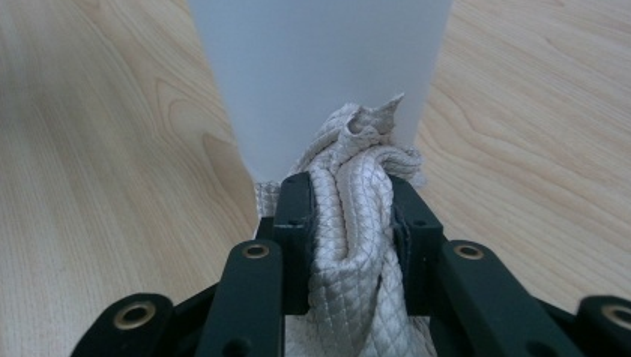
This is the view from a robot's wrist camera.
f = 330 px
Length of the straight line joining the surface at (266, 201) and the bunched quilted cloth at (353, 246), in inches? Roughly 1.7 in
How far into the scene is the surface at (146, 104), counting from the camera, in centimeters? Roughly 21.6 cm
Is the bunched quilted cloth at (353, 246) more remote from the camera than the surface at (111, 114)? Nope
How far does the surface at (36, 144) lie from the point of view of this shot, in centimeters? Roughly 20.1 cm
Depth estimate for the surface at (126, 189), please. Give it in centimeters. Roughly 17.7 cm
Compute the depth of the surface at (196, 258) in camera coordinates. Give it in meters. Roughly 0.152 m
